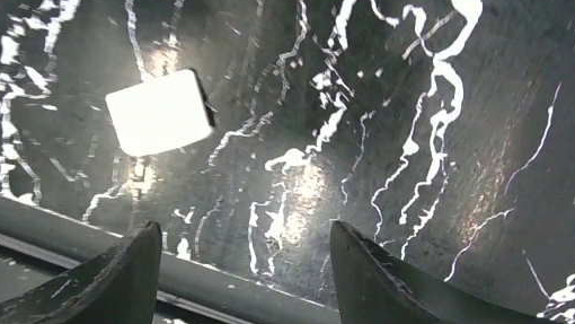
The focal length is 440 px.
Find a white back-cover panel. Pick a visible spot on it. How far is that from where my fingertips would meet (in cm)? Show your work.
Where the fingertips would meet: pixel (247, 236), depth ≈ 14.9 cm
White back-cover panel: pixel (158, 111), depth ≈ 22.8 cm
Forward = object depth − fingertip depth = 22.8 − 14.9 = 7.9 cm
Right of the fingertips ≈ -4.7 cm
Down from the fingertips ≈ -5.4 cm
Total distance = √(forward² + right² + down²) = √(7.9² + (-4.7)² + (-5.4)²) = 10.7 cm
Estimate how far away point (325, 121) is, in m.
0.217
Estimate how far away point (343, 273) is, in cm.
13.2
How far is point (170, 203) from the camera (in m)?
0.247
